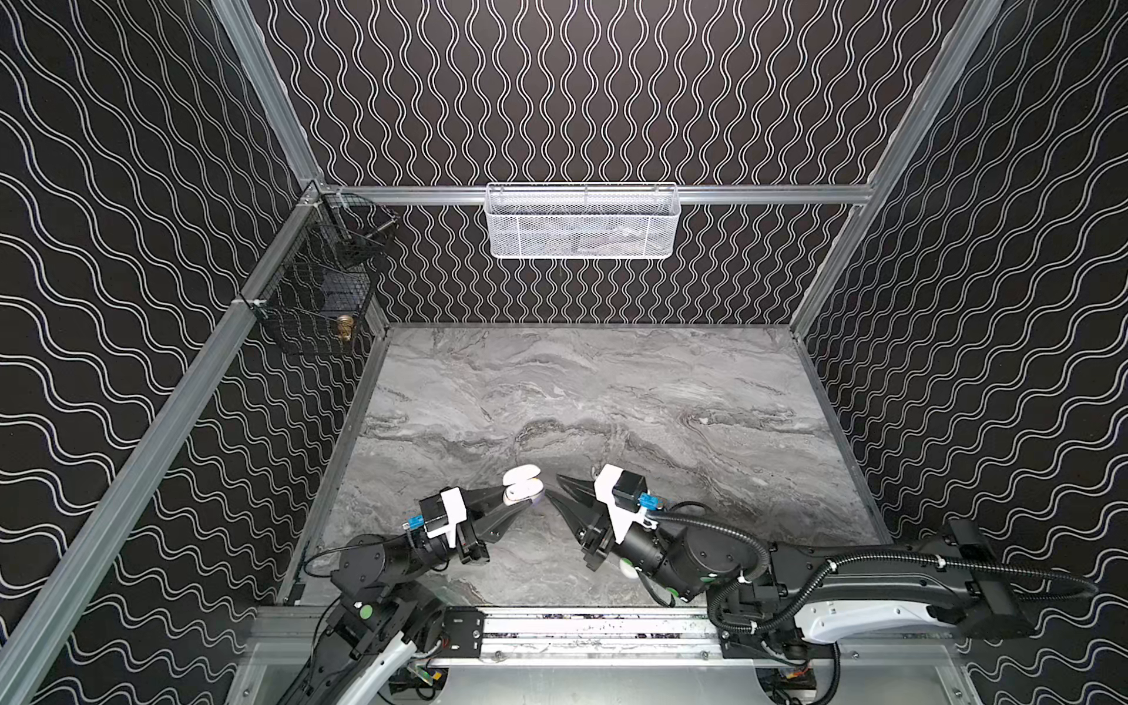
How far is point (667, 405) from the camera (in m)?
1.065
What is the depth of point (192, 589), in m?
0.642
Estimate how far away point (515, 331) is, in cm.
121.4
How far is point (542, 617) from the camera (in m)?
0.786
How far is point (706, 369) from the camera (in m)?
1.140
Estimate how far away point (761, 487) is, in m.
0.935
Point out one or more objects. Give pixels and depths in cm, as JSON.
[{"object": "black wire basket", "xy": [328, 262], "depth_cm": 101.8}, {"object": "small brass object", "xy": [344, 323], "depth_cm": 82.5}]
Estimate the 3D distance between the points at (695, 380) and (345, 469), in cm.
85.3
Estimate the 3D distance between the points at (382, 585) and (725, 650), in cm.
57.8
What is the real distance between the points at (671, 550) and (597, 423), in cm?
53.6
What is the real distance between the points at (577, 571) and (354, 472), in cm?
52.7
